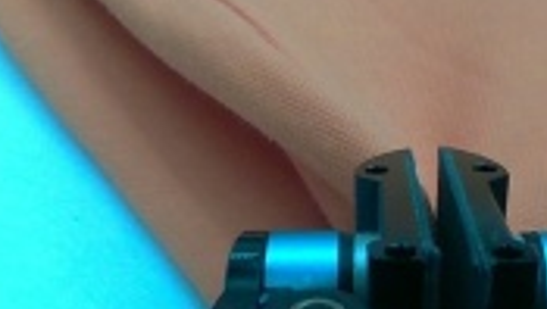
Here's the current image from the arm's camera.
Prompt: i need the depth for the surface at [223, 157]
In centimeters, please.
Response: 14.6cm

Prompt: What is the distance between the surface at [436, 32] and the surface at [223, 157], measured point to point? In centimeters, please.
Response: 6.7cm

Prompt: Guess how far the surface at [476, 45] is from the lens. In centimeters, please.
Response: 17.1cm

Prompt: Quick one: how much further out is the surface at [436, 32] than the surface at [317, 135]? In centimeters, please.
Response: 4.6cm

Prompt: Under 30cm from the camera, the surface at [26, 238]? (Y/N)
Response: Y

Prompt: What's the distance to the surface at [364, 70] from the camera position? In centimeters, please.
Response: 16.2cm

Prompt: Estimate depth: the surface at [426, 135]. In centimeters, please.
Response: 14.7cm

